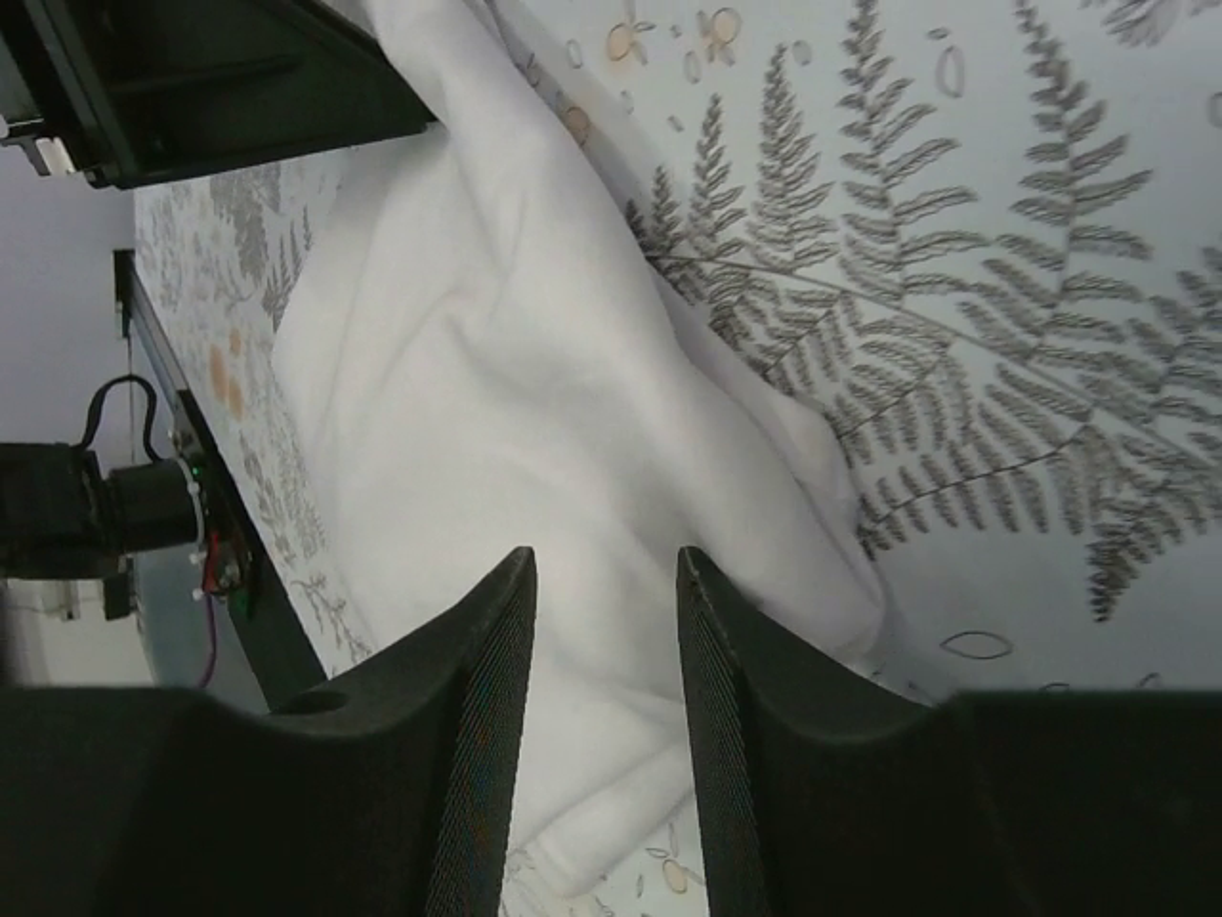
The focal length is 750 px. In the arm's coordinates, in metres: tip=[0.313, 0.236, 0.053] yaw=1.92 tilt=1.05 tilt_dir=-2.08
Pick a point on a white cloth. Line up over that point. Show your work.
White cloth: at (493, 383)
Going straight down, the gripper lands at: (666, 548)
Error right in the image ≈ -0.058 m
Error up in the image ≈ 0.034 m
Image right, in the arm's axes = (cos(yaw), sin(yaw)) = (cos(1.92), sin(1.92)) = (-0.342, 0.940)
Image up, in the arm's axes = (-sin(yaw), cos(yaw)) = (-0.940, -0.342)
Move = error right × image right + error up × image up = -0.058 × (-0.342, 0.940) + 0.034 × (-0.940, -0.342) = (-0.012, -0.066) m
Target = tip + move = (0.313, 0.236) + (-0.012, -0.066) = (0.301, 0.170) m
Distance to move = √((-0.012)² + (-0.066)²) = 0.067 m
Lined up to begin with (within 0.02 m)? 0.067 ≥ 0.02, so no
